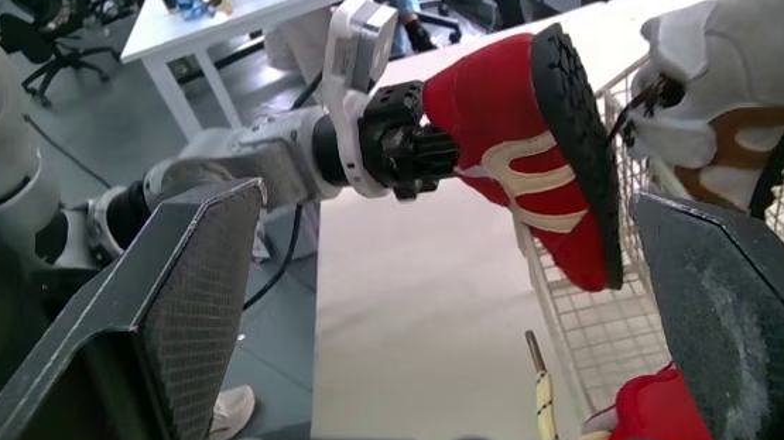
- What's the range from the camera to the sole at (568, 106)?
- Roughly 22.9 centimeters.
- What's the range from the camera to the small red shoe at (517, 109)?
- Roughly 23.4 centimeters.
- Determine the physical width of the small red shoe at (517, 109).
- Roughly 6.5 centimeters.
